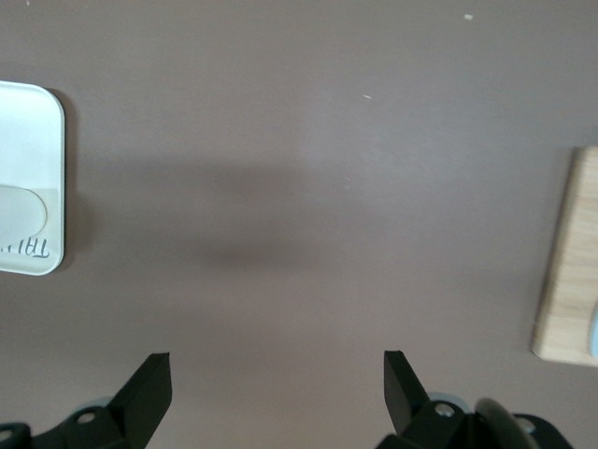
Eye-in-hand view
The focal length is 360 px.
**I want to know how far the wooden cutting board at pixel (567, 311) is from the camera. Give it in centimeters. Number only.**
39.9

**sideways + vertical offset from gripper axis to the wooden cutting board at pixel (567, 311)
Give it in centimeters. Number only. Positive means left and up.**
[-31.0, -6.2]

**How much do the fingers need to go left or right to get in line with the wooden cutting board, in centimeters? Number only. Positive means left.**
-31.0

